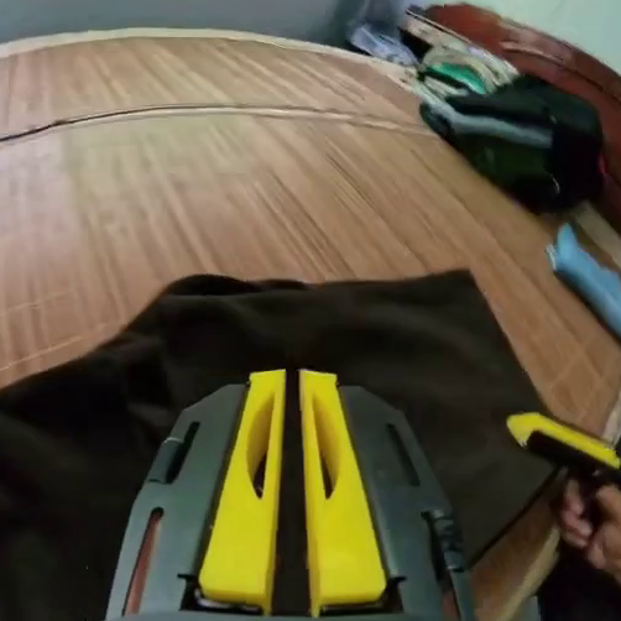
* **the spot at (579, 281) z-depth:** 26.8 inches.
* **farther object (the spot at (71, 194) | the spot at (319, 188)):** The spot at (319, 188).
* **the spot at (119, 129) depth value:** 18.1 inches.
